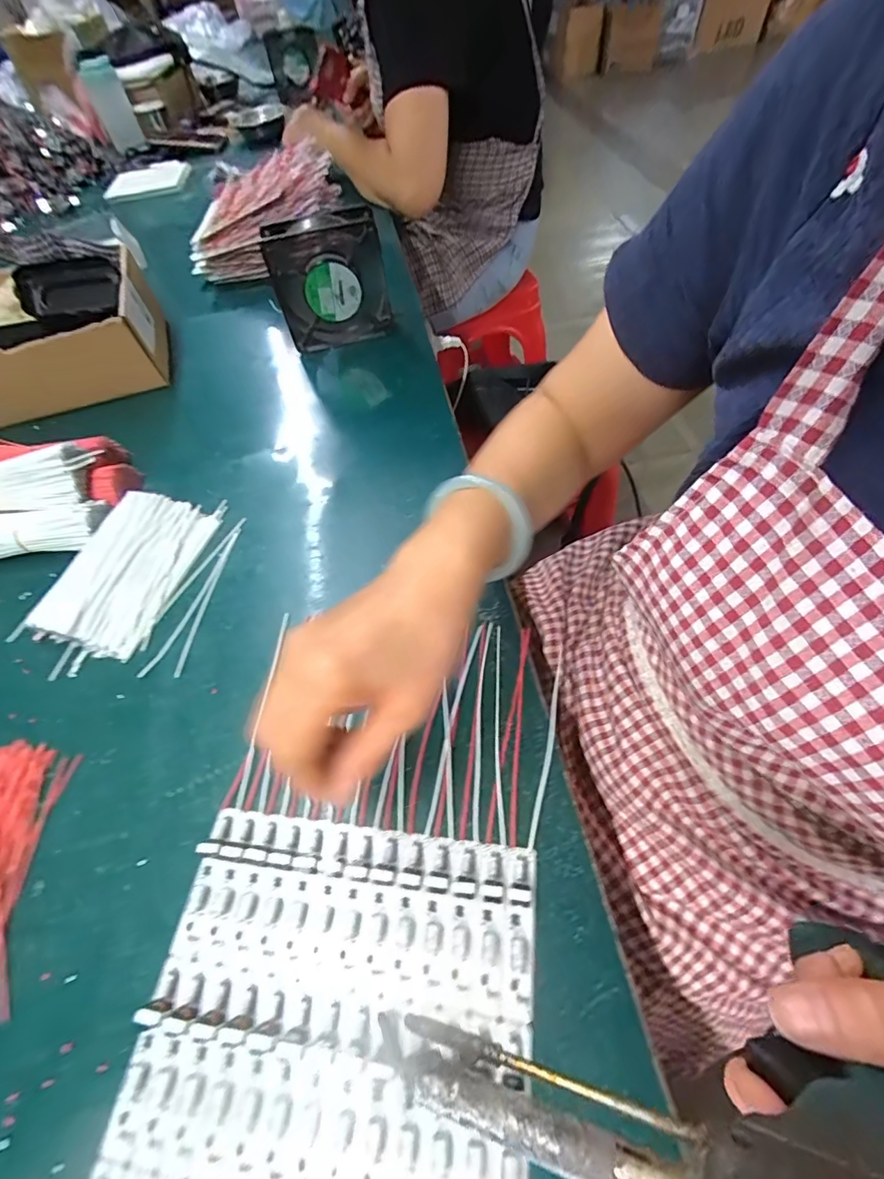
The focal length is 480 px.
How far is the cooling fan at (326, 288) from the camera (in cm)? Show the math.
Endpoints: (312, 214), (346, 345)
Physical size ≈ 15.1 cm
Size in pixels = √((346 − 312)² + (345 − 214)²) = 135 px
Distance = focal length × physical size / size in pixels = 480 × 15.1 / 135 = 53.7 cm
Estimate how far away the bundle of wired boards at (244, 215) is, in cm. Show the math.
Endpoints: (318, 150), (202, 278)
Physical size ≈ 23.5 cm
Size in pixels = √((318 − 202)² + (278 − 150)²) = 173 px
Distance = focal length × physical size / size in pixels = 480 × 23.5 / 173 = 65.2 cm
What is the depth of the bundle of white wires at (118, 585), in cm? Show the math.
Endpoints: (190, 503), (50, 677)
Physical size ≈ 19.0 cm
Size in pixels = √((190 − 50)² + (677 − 503)²) = 223 px
Distance = focal length × physical size / size in pixels = 480 × 19.0 / 223 = 40.9 cm
